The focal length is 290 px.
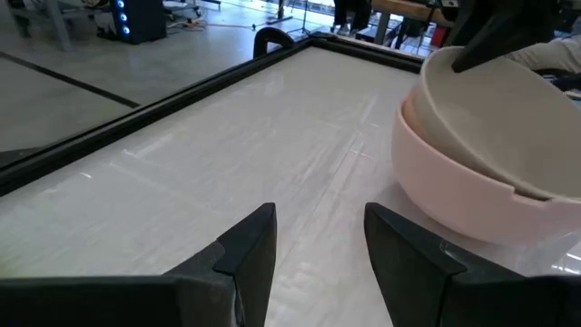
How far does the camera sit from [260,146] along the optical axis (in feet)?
1.18

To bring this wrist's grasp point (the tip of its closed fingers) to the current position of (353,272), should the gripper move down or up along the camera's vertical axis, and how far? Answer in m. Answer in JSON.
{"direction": "down", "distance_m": 0.065}

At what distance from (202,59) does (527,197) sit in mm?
3033

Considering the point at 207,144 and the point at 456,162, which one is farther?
the point at 207,144

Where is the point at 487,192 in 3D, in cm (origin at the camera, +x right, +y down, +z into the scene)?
(13.2, 1.7, 19.8)

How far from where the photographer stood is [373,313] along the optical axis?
0.21 meters

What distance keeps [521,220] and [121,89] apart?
250.9cm

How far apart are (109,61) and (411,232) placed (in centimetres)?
313.4

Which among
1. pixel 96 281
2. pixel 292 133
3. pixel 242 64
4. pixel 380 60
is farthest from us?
pixel 380 60

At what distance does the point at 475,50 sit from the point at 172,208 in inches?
11.68

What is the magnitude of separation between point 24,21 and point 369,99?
412.6cm

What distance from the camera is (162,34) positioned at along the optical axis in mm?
3228

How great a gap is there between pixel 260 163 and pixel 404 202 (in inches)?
6.36

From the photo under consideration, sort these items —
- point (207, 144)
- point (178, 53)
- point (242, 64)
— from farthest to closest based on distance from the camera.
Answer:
point (178, 53) → point (242, 64) → point (207, 144)

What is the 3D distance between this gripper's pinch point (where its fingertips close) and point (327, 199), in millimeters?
190

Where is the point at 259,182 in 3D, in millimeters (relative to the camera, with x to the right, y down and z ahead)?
(-35, 15, 308)

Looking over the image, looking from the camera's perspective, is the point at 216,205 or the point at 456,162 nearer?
the point at 456,162

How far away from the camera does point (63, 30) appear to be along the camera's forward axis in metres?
2.76

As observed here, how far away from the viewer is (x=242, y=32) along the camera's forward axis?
379.1 cm

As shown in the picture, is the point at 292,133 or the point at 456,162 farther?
the point at 292,133

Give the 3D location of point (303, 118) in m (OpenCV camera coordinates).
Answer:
(0.015, -0.071, 0.430)

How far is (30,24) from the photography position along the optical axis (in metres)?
3.07

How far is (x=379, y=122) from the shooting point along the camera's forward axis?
44.8 centimetres

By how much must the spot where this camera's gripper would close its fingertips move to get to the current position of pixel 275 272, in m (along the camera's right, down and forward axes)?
(-0.024, 0.061, 0.116)

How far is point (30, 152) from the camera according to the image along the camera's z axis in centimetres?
28.6

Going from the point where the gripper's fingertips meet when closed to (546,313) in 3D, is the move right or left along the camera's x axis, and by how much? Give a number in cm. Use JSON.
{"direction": "right", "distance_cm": 2.2}

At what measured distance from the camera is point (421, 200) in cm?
25.1
